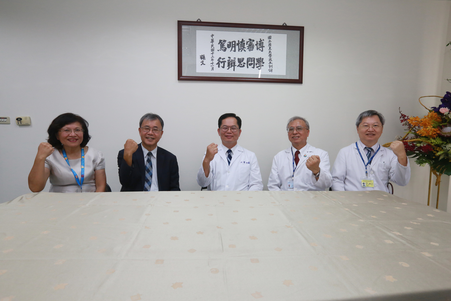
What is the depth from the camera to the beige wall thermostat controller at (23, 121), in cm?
253.1
